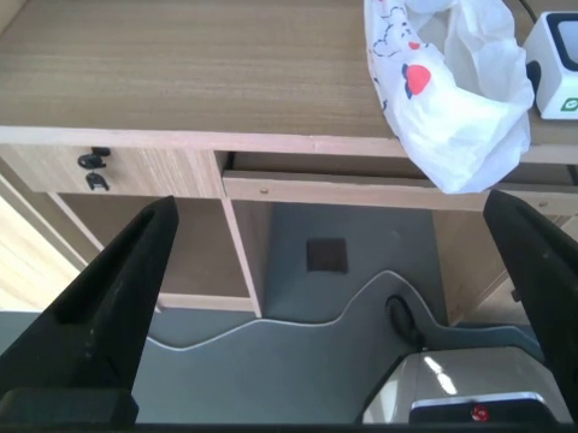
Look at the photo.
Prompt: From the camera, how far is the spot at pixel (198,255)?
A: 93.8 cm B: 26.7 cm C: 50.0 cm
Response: A

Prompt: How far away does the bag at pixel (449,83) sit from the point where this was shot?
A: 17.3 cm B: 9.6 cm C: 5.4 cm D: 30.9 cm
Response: D

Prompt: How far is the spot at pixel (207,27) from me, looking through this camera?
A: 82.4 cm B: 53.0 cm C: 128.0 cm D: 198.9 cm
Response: B

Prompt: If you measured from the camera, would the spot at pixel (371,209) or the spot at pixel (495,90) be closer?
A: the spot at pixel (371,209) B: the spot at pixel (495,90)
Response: B

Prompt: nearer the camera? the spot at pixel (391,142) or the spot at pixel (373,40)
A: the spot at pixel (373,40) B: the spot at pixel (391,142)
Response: A

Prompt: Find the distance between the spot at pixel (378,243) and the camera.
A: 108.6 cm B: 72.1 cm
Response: A

